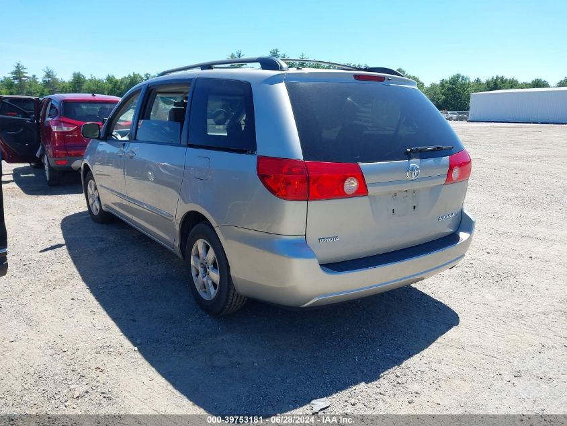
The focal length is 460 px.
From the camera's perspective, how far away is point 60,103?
885 cm

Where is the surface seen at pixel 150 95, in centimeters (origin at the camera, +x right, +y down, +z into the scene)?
(-138, -123, 477)

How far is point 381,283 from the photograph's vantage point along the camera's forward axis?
10.4 feet

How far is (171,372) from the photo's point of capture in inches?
119

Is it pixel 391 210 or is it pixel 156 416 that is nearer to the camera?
pixel 156 416

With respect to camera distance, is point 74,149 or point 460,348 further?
point 74,149

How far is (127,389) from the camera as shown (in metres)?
2.84

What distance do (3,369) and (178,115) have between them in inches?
93.5

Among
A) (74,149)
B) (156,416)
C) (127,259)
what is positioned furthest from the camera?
(74,149)

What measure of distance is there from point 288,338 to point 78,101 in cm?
752

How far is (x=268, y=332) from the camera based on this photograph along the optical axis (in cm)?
355

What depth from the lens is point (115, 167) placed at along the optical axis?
519 centimetres

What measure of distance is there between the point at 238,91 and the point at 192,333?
1873 mm

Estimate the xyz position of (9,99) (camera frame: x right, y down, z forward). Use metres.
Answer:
(-6.68, -2.75, 11.12)

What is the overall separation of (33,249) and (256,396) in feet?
12.7

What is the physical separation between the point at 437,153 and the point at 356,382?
5.79 feet

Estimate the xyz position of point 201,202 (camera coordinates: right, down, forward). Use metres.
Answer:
(-0.63, -0.08, 3.50)

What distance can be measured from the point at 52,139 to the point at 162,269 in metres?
5.35

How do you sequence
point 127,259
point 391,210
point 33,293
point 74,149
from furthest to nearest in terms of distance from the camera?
point 74,149, point 127,259, point 33,293, point 391,210

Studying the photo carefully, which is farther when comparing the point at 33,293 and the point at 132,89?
the point at 132,89

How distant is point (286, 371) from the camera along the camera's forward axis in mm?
3039

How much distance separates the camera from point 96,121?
29.0 ft

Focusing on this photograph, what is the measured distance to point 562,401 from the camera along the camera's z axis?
2.74m
